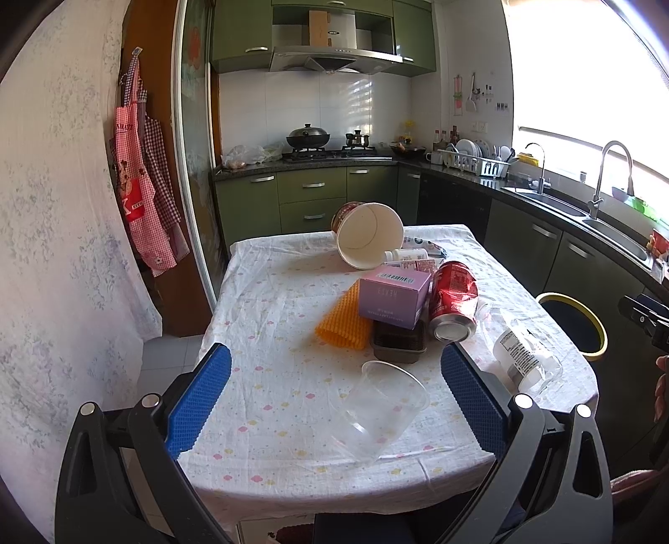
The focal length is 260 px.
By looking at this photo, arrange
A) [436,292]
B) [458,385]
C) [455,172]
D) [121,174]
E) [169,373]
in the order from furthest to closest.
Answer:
[455,172]
[169,373]
[121,174]
[436,292]
[458,385]

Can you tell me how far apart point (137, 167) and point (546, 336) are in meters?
1.34

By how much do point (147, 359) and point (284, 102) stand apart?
6.750 ft

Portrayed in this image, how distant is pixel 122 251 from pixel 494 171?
1.97 m

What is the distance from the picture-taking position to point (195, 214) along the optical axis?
1.08 metres

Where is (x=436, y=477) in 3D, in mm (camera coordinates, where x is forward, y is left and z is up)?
(173, -99, -190)

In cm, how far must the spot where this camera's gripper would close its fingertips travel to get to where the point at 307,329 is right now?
23.9

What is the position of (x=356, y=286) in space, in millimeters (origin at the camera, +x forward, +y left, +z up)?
(409, -40, -16)

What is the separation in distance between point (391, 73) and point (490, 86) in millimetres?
969

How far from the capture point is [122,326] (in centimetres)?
76.0

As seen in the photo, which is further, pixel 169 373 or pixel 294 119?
pixel 294 119

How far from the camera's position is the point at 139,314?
2.950 ft

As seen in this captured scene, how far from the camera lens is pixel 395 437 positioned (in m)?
0.22

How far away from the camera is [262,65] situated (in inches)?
56.21

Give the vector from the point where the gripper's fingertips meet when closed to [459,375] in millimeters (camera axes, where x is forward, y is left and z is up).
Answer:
(-41, -52, -5)

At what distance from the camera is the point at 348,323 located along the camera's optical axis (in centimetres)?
33.4

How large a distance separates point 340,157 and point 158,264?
4.396 feet

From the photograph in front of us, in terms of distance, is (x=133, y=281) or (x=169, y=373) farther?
(x=169, y=373)

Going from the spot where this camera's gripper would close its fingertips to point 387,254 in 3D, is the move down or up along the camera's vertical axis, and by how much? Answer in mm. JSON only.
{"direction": "up", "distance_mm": 74}

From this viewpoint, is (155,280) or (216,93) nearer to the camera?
(155,280)

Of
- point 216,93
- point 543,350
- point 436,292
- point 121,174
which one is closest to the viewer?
point 543,350

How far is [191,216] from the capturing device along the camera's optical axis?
955 mm

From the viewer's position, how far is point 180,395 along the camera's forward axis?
2.76 inches

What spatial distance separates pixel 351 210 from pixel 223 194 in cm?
132.1

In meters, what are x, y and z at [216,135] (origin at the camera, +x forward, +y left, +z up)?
(1.625, 0.889, 1.077)

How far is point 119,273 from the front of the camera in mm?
775

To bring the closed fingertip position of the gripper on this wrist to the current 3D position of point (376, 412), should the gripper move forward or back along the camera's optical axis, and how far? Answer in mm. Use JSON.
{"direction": "forward", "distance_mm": 116}
